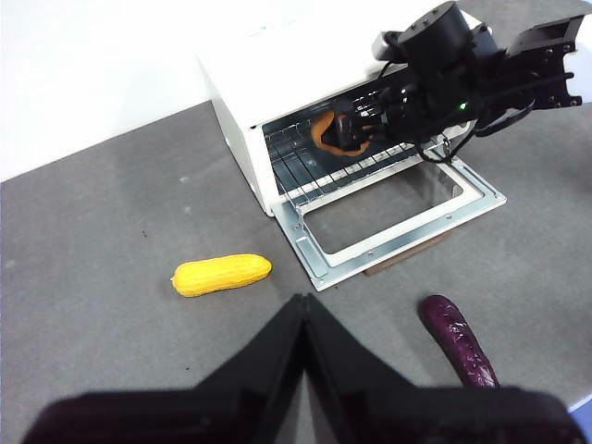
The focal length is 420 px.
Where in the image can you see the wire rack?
[306,167]

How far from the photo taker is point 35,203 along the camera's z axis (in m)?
0.748

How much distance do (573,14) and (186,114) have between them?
0.839 metres

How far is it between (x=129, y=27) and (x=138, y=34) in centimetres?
1.8

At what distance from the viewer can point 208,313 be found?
0.575m

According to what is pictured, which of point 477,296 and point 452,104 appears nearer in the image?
point 452,104

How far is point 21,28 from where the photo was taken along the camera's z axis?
63.8cm

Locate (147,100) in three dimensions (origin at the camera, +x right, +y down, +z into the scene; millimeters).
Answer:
(-301, -237, 816)

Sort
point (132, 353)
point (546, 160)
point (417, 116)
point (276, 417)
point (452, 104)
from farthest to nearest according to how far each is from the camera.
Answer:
point (546, 160), point (132, 353), point (417, 116), point (452, 104), point (276, 417)

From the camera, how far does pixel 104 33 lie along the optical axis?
699 millimetres

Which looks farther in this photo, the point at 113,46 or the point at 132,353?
the point at 113,46

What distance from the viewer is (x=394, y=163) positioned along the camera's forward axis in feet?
2.104

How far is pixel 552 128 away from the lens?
2.305 feet

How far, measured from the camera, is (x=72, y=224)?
70.7cm

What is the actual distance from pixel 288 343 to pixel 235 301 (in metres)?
0.501

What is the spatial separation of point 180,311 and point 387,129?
36.6 centimetres

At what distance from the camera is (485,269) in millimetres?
563

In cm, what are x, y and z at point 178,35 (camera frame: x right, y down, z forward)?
(-22.2, -33.5, 75.6)
